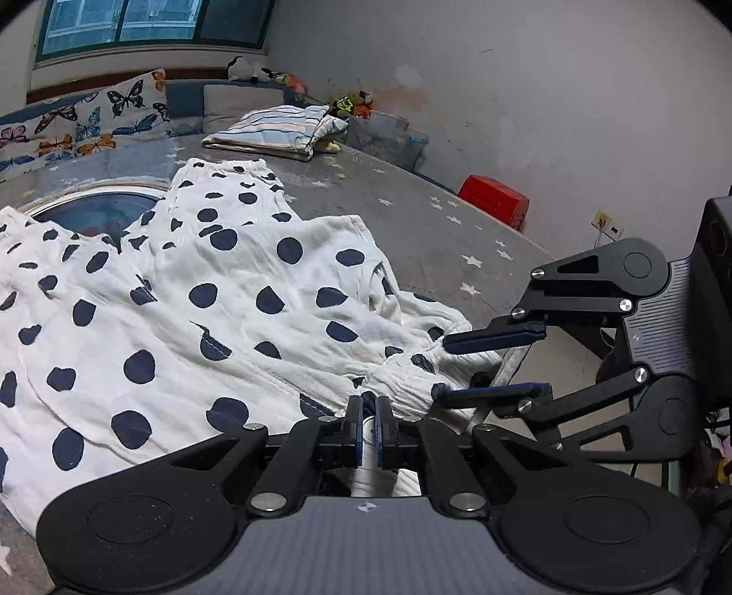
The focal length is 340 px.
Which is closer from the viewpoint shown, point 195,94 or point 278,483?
point 278,483

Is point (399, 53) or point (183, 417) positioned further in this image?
point (399, 53)

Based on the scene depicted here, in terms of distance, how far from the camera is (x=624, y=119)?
3.465 ft

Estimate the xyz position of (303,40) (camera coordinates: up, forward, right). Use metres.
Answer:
(2.303, 2.050, -0.553)

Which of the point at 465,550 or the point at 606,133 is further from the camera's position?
the point at 606,133

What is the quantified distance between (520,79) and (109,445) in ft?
6.532

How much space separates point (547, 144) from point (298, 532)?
6.066 ft

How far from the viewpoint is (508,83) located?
1362 mm

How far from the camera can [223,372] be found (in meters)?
0.169

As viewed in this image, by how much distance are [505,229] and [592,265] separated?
0.400m

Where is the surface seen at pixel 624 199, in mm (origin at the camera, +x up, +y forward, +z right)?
(577, 1222, 1227)

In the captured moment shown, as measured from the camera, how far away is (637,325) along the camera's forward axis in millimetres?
131

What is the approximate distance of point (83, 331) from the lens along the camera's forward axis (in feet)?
0.520

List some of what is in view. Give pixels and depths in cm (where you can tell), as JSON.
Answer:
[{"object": "red box", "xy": [494, 202], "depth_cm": 135.9}, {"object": "grey table", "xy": [439, 215], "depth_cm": 48.2}, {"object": "folded striped cloth", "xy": [275, 131], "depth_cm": 50.3}, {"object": "polka-dot garment", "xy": [192, 293], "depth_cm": 20.9}, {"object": "butterfly-patterned cushion", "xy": [82, 124]}]

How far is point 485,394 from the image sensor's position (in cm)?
16.3

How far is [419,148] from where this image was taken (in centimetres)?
177.4

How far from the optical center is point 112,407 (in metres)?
0.133

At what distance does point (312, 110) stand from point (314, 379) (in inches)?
24.34
